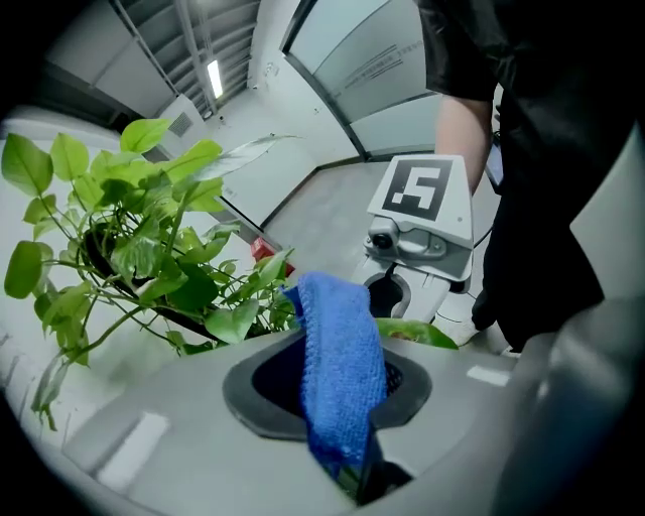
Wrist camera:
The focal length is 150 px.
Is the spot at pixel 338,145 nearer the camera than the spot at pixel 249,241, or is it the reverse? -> The spot at pixel 249,241
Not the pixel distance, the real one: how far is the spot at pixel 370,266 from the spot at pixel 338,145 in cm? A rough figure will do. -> About 360 centimeters
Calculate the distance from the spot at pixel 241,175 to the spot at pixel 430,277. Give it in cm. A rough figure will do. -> About 454 centimeters
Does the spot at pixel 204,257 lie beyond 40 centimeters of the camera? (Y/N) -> N
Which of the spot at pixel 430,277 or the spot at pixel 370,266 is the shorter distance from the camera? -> The spot at pixel 430,277
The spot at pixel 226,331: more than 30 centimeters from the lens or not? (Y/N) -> N
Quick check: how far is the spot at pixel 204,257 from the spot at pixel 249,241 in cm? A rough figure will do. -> About 207 centimeters
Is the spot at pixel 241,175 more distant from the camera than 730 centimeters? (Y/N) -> N
